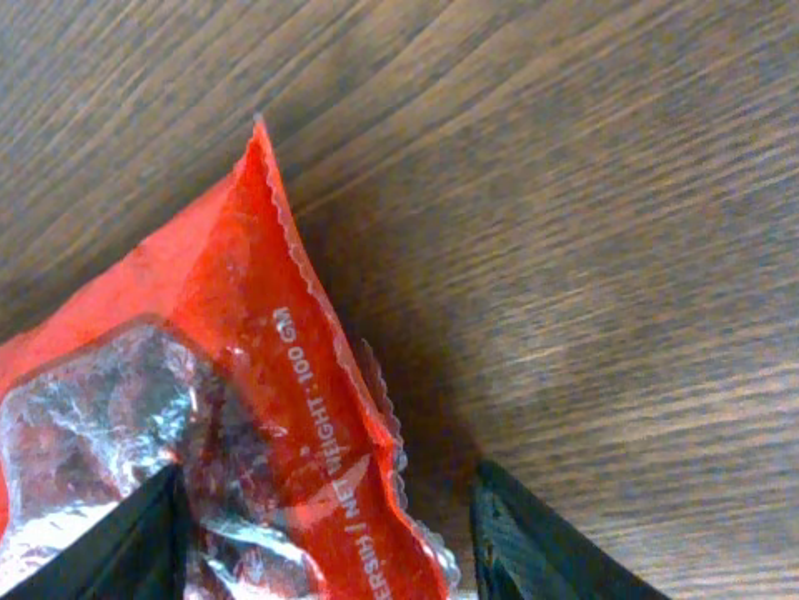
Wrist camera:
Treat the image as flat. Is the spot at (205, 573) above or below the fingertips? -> below
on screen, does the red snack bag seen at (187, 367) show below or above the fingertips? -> above
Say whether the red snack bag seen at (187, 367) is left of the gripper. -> yes
